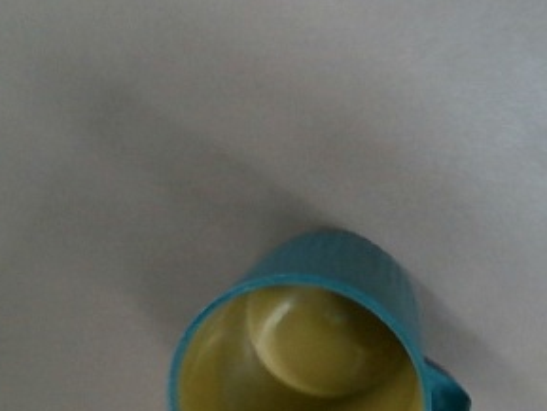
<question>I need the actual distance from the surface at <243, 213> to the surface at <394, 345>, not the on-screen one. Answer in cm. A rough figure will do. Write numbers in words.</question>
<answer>Nine centimetres.</answer>
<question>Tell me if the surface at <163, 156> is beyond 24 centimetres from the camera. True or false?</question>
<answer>True.</answer>
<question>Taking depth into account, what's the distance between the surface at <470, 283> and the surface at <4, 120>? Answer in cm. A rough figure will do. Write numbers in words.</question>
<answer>Twenty-one centimetres.</answer>
